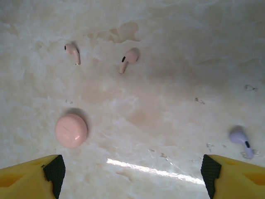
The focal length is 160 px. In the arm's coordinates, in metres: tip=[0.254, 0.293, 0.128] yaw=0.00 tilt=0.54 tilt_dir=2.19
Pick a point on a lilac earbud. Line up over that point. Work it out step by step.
Lilac earbud: pixel (241, 139)
Spot straight below the gripper: (163, 127)
Error right in the picture: about 0.083 m
Error up in the picture: about -0.006 m
Picture right, in the arm's axes = (cos(yaw), sin(yaw)) = (cos(0.00), sin(0.00)) = (1.000, 0.000)
Picture up, in the arm's axes = (-sin(yaw), cos(yaw)) = (0.000, 1.000)
Move = error right * picture right + error up * picture up = 0.083 * (1.000, 0.000) + (-0.006) * (0.000, 1.000) = (0.083, -0.006) m
Goal = tip + move = (0.254, 0.293) + (0.083, -0.006) = (0.337, 0.287) m
Distance to move = sqrt(0.083^2 + (-0.006)^2) = 0.083 m
Already lined up (within 0.02 m)? 0.083 >= 0.02, so no
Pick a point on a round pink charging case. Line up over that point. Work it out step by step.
Round pink charging case: pixel (71, 130)
Spot straight below the gripper: (163, 127)
Error right in the picture: about -0.124 m
Error up in the picture: about -0.007 m
Picture right, in the arm's axes = (cos(yaw), sin(yaw)) = (cos(0.00), sin(0.00)) = (1.000, 0.000)
Picture up, in the arm's axes = (-sin(yaw), cos(yaw)) = (0.000, 1.000)
Move = error right * picture right + error up * picture up = -0.124 * (1.000, 0.000) + (-0.007) * (0.000, 1.000) = (-0.124, -0.007) m
Goal = tip + move = (0.254, 0.293) + (-0.124, -0.007) = (0.130, 0.286) m
Distance to move = sqrt((-0.124)^2 + (-0.007)^2) = 0.124 m
Already lined up (within 0.02 m)? 0.124 >= 0.02, so no
